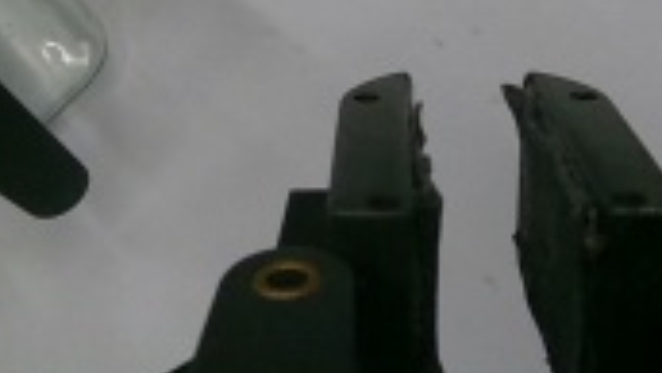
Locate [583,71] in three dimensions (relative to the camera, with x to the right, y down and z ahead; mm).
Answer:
(63, -29, 204)

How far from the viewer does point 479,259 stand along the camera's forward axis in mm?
191

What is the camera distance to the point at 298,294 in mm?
71

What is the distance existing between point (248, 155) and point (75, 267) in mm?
49

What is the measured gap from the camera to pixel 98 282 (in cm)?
20.9

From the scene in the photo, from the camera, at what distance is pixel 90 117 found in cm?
22.8

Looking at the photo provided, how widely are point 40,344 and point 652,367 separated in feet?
0.531

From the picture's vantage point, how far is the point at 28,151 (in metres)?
0.177

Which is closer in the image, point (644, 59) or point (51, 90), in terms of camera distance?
point (644, 59)

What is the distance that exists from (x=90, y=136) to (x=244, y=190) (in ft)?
0.153

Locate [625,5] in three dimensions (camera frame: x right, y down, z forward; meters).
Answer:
(0.077, -0.047, 0.208)

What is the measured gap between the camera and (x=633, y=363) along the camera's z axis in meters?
0.077

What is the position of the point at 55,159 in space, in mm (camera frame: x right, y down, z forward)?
(-58, -6, 182)

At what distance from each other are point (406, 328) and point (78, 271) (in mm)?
149

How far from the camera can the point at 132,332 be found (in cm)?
20.2

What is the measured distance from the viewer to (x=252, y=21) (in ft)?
0.752

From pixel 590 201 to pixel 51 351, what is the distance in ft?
0.523

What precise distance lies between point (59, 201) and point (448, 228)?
0.285 feet

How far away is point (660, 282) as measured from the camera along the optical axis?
74 mm
